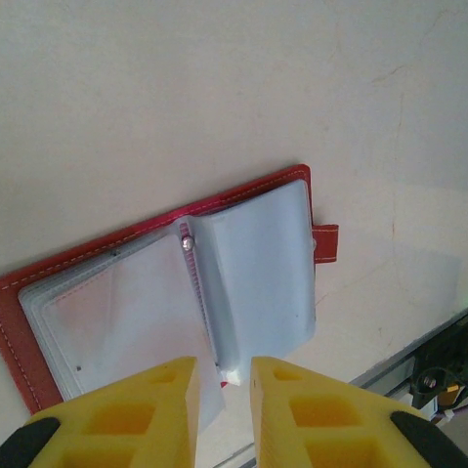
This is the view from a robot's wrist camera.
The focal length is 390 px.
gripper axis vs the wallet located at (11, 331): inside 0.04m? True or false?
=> False.
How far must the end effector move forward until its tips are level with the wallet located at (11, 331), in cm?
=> 3.4
